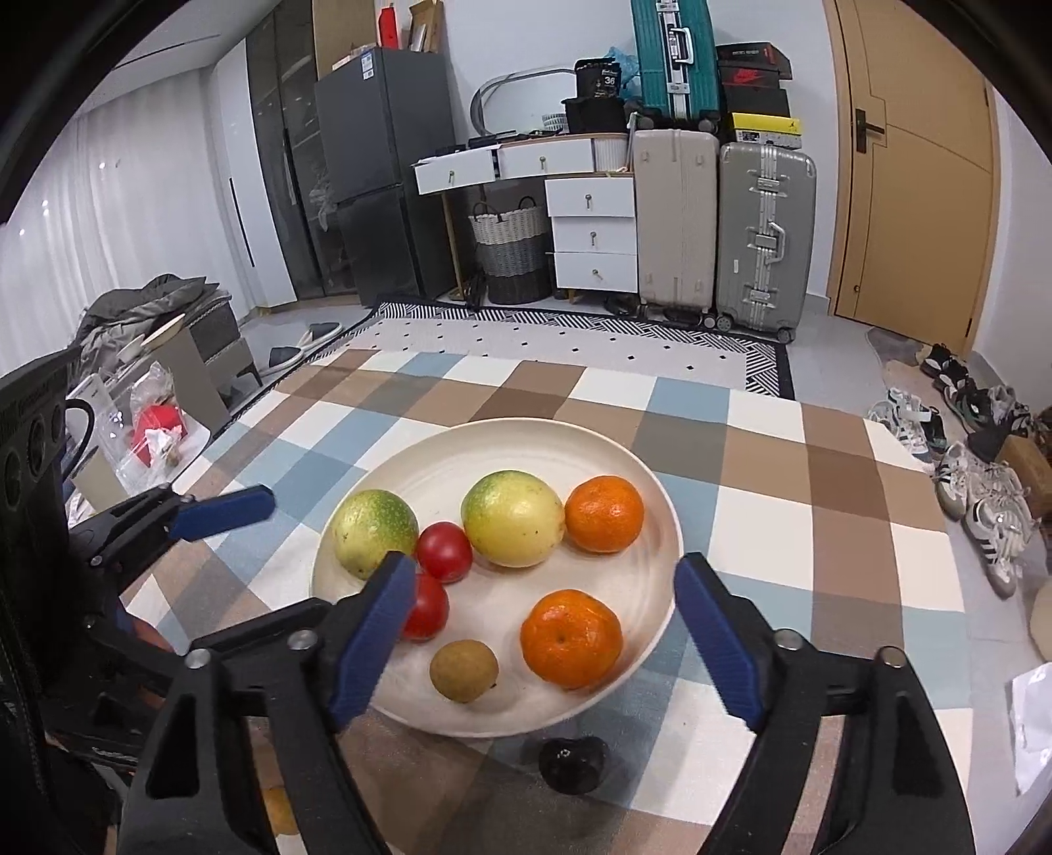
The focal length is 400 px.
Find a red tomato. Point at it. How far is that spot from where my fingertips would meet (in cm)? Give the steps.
Where the fingertips would meet: pixel (549, 565), depth ≈ 12.9 cm
Red tomato: pixel (444, 547), depth ≈ 19.1 cm
Forward = object depth - fingertip depth = 19.1 - 12.9 = 6.2 cm
Right of the fingertips ≈ -5.1 cm
Down from the fingertips ≈ 0.9 cm
Distance = sqrt(forward^2 + right^2 + down^2) = sqrt(6.2^2 + (-5.1)^2 + 0.9^2) = 8.1 cm
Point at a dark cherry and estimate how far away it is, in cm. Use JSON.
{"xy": [571, 764], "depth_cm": 11.6}
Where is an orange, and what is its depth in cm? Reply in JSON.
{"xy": [571, 639], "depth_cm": 14.2}
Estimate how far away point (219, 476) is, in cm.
30.7
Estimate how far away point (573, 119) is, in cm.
115.9
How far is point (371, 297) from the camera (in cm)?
205.5
